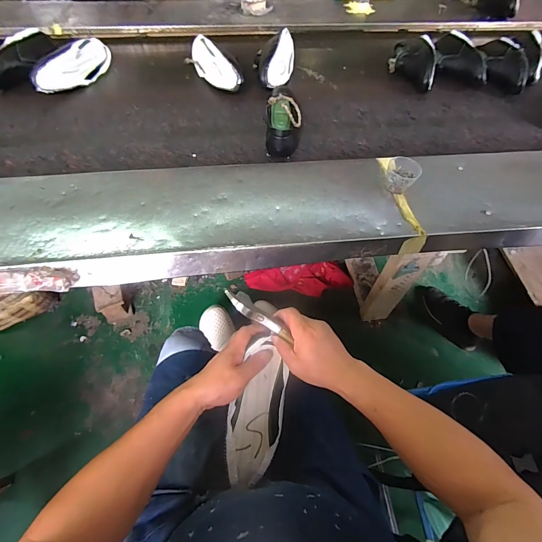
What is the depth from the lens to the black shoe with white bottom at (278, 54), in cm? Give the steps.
Edges: (283, 28), (283, 85)
Physical size across the line of sight: about 16.1 cm
Apparent size = 85 - 28 = 57 px
Focal length: about 330 px
Depth = focal length * physical size / apparent size = 330 * 16.1 / 57 = 93.2 cm
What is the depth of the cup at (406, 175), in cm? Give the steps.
Edges: (400, 156), (400, 194)
Physical size across the line of sight: about 7.7 cm
Apparent size = 194 - 156 = 38 px
Depth = focal length * physical size / apparent size = 330 * 7.7 / 38 = 66.9 cm
